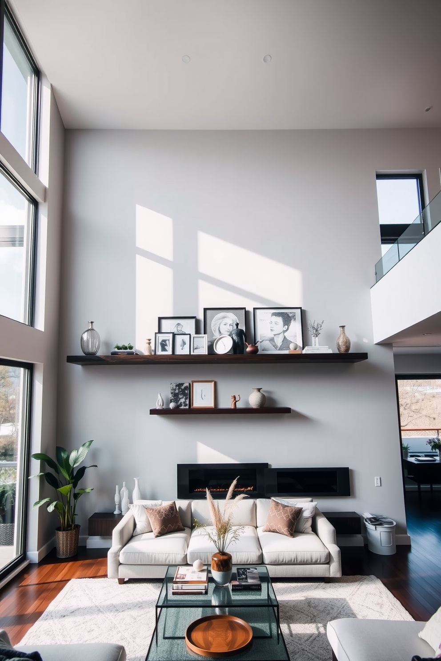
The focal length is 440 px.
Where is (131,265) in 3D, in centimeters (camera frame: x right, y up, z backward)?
(-113, 82, -555)

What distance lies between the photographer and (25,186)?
461cm

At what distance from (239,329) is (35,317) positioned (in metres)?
2.33

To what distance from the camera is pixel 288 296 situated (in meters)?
5.52

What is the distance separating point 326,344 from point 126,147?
11.9 feet

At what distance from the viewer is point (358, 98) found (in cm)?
530

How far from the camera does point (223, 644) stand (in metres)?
2.56

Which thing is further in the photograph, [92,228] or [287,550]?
[92,228]

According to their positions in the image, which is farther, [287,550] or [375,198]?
[375,198]

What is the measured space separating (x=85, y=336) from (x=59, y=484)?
5.58 feet

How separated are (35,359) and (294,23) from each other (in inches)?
170

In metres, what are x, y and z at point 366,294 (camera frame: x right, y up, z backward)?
(1.84, 0.45, -5.53)

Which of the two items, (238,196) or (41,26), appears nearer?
(41,26)

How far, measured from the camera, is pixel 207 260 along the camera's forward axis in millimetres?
5562

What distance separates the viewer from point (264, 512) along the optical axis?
471 centimetres

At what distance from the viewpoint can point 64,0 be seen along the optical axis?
4059 millimetres

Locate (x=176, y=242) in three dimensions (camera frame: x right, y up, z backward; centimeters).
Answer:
(-56, 112, -559)

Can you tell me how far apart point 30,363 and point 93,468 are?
1485 millimetres

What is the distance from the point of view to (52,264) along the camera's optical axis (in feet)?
17.2

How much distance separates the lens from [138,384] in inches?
211

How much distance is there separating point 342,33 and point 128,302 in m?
3.72
